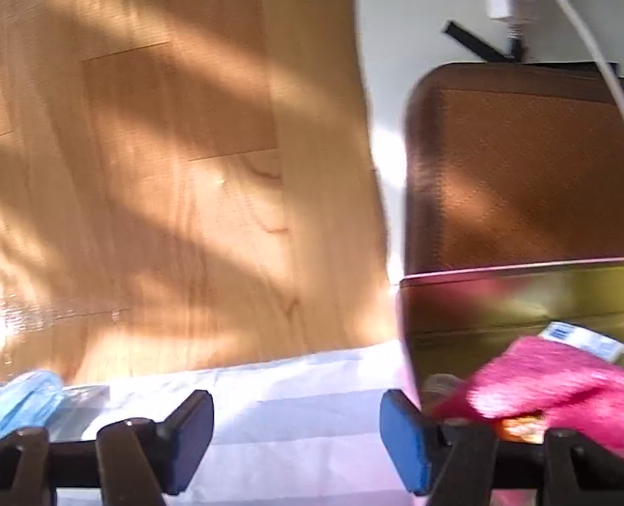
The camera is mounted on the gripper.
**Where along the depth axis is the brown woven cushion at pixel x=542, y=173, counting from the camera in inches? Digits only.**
18.0

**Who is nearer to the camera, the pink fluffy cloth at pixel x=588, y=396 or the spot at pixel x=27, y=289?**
pink fluffy cloth at pixel x=588, y=396

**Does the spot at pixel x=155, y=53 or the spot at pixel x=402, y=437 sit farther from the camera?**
spot at pixel x=155, y=53

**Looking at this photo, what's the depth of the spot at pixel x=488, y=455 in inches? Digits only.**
3.1

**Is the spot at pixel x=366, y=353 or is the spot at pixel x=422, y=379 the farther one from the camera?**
spot at pixel x=366, y=353

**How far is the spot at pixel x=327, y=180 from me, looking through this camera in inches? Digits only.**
18.7

